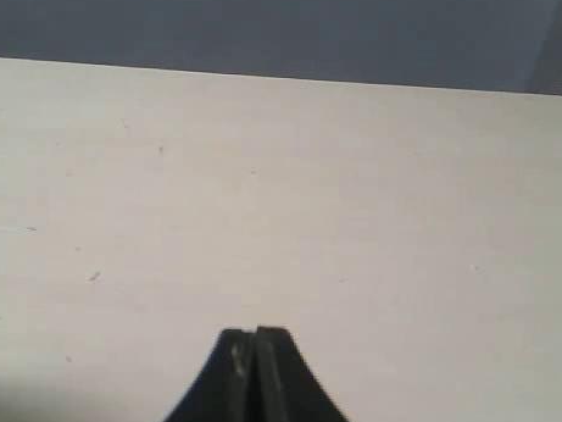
Tell me the distance between the camera and the point at <462, 242>. Measure in cm.
44.5 cm

Tell me the distance between the camera and the point at <519, 418>. Measure in cm.
32.3 cm

Tell me the distance between the camera and the point at <234, 382>. Measure in cm.
9.2 cm

Tell me the distance between the camera and the point at <196, 177>. Measure in cm.
48.6 cm

Tell me the distance between the camera and the point at <422, 144>. Measure in cm.
56.3 cm

Tell me the distance between the camera and the point at <383, 188>. Measure in cm.
49.5 cm

